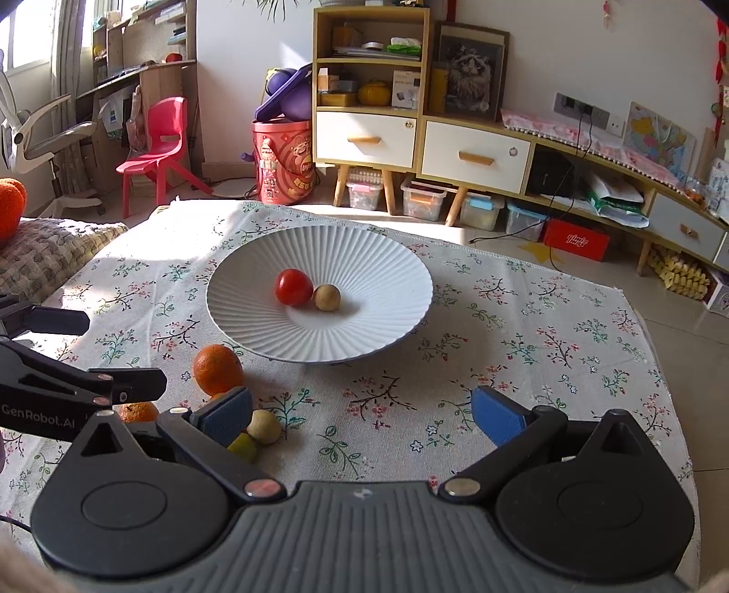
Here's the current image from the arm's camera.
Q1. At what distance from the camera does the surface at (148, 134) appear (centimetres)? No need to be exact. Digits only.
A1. 122

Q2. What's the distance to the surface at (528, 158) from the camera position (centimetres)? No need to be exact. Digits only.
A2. 96

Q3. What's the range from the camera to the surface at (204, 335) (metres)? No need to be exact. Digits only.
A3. 0.30

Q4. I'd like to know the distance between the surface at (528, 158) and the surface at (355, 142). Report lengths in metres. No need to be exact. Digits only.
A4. 0.61

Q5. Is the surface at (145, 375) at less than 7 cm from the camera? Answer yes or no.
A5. no

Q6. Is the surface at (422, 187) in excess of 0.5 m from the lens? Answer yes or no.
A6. yes

